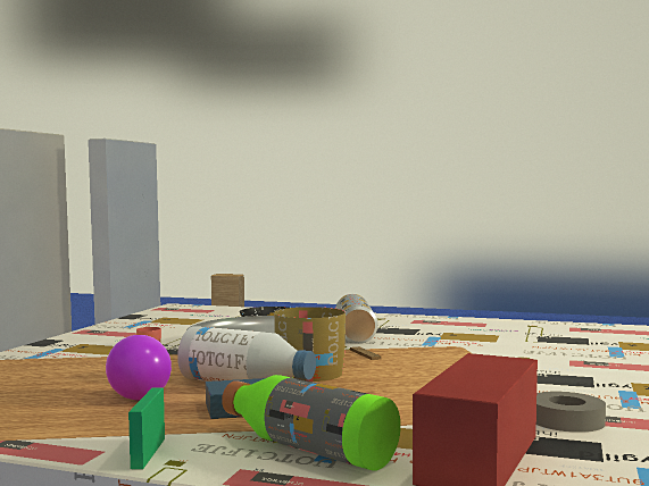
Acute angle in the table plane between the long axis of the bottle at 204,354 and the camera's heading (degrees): 65
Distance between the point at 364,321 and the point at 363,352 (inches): 3.1
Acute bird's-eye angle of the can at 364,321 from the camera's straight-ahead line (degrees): 2
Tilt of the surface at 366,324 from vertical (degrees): 0
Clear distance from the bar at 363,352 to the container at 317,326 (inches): 2.6
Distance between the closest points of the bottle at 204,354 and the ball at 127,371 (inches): 1.2
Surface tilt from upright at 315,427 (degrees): 6
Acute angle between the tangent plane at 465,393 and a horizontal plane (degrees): 1
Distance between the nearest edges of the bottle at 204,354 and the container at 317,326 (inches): 0.4
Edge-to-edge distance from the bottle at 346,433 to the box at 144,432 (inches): 2.1
